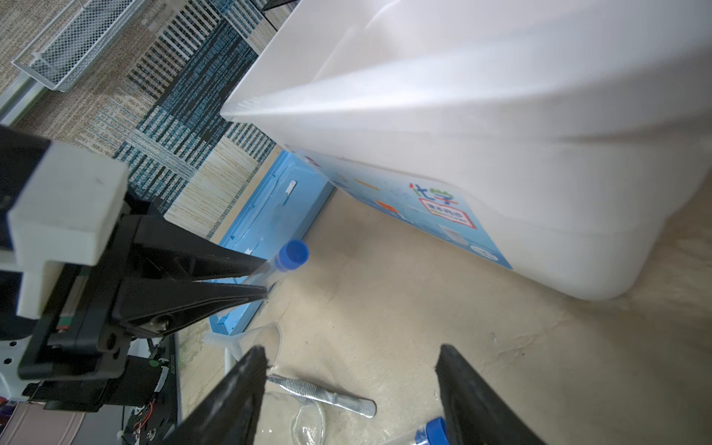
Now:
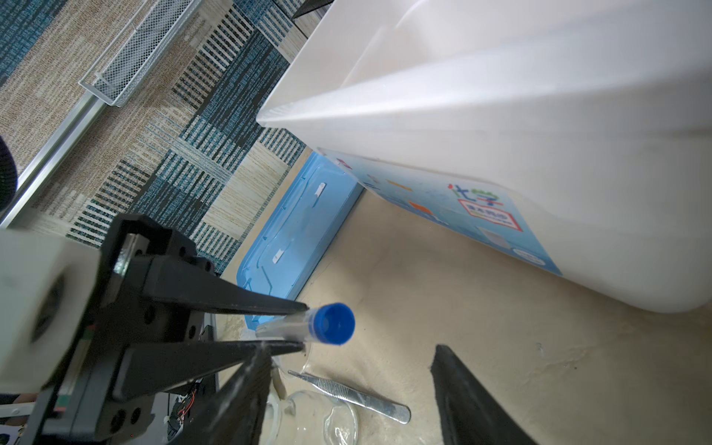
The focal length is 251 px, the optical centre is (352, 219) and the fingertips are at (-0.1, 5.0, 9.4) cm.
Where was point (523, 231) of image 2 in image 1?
[476, 229]
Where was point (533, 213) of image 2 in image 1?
[482, 211]
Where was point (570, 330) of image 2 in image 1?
[518, 320]
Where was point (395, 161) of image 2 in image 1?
[359, 160]
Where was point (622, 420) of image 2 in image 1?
[561, 399]
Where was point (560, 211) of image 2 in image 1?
[504, 210]
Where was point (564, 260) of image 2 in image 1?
[513, 256]
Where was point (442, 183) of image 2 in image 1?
[403, 182]
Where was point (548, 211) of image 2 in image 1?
[494, 209]
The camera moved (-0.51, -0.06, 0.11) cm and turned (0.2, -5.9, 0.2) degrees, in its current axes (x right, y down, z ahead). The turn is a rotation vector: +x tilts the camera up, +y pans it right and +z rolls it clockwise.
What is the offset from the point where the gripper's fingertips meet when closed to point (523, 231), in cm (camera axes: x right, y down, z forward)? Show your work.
Same point in image 1: (476, 229)
Lens distortion: small
Corrected for the turn = (476, 229) rotated by (-0.2, 5.9, -0.2) degrees = (510, 230)
Shift in x = 510 - 523 = -13 px
Pixels from centre = 510 - 352 = 158 px
Depth = (focal length · move right - pixels from centre · move ahead) / shift = (251 · (-0.51) - 158 · 0.11) / (-13) = (-128.01 - 17.38) / (-13) = -145.39 / (-13) = 11.2 cm
Right of the camera = (x - centre x) · depth / focal length = (523 - 352) · 11.2 / 251 = 7.6 cm
Down from the camera = (y - centre y) · depth / focal length = (231 - 219) · 11.2 / 251 = 0.5 cm
Offset = (right, down, depth) - fingertips = (7.6, 0.5, 11.2) - (-0.1, 5.0, 9.4) = (7.7, -4.5, 1.8) cm
Between the fingers? no
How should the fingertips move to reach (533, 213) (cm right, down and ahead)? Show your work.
Same point in image 1: (482, 211)
Lens distortion: small
Corrected for the turn = (482, 211) rotated by (-0.2, 5.9, -0.2) degrees = (517, 211)
Shift in x = 517 - 533 = -16 px
Pixels from centre = 517 - 352 = 165 px
Depth = (focal length · move right - pixels from centre · move ahead) / shift = (251 · (-0.51) - 165 · 0.11) / (-16) = (-128.01 - 18.15) / (-16) = -146.16 / (-16) = 9.1 cm
Right of the camera = (x - centre x) · depth / focal length = (533 - 352) · 9.1 / 251 = 6.6 cm
Down from the camera = (y - centre y) · depth / focal length = (213 - 219) · 9.1 / 251 = -0.2 cm
Offset = (right, down, depth) - fingertips = (6.6, -0.2, 9.1) - (-0.1, 5.0, 9.4) = (6.7, -5.2, -0.3) cm
Between the fingers? no
